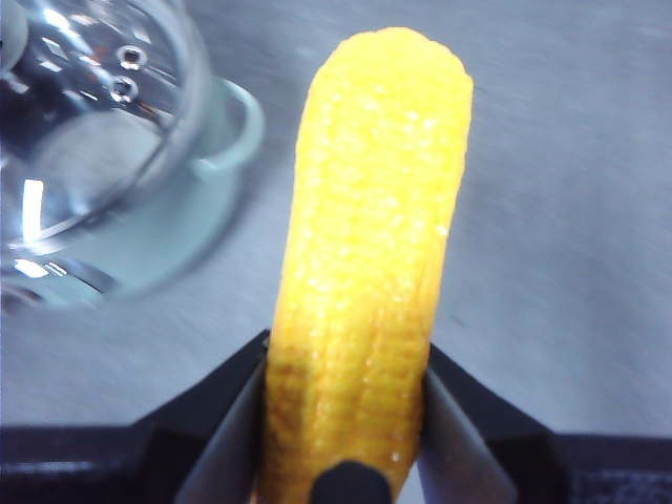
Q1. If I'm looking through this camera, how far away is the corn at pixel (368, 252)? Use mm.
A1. ~95 millimetres

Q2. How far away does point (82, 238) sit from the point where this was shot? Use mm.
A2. ~288 millimetres

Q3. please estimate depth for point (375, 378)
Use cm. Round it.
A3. ~9 centimetres

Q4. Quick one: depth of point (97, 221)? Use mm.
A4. ~287 millimetres

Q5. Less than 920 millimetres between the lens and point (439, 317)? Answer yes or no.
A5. yes

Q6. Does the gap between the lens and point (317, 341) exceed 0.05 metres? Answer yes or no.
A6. yes

